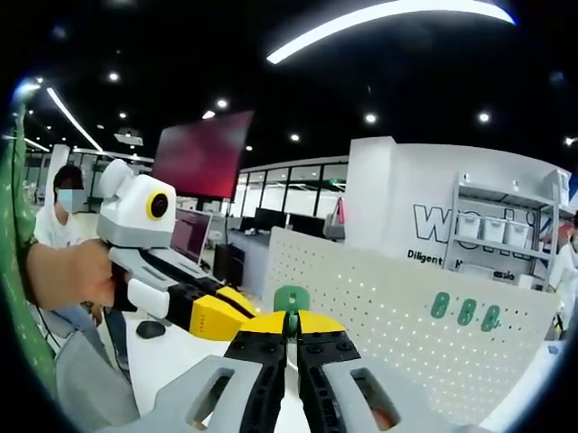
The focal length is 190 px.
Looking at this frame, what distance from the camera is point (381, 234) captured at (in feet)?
7.718

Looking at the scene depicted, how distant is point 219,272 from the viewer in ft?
8.620

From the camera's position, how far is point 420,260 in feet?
6.905

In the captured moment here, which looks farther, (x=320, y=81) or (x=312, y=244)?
(x=320, y=81)

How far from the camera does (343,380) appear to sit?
4.4 cm

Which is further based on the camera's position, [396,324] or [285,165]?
[285,165]

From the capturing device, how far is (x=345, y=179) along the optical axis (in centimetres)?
365.7

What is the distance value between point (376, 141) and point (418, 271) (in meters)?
2.822

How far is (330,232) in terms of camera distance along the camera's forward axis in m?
2.729

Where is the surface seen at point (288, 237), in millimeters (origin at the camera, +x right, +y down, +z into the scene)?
(-9, 36, 483)

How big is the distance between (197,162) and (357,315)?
74.1cm

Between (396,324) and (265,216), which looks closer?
(396,324)

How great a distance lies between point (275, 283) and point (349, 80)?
267.8cm

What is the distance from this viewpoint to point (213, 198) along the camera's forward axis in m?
0.647

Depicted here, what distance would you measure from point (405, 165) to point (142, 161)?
788.7 centimetres

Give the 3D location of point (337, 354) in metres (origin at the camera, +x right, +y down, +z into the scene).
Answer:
(0.018, 0.051, 0.060)

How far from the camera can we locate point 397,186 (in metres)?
2.452

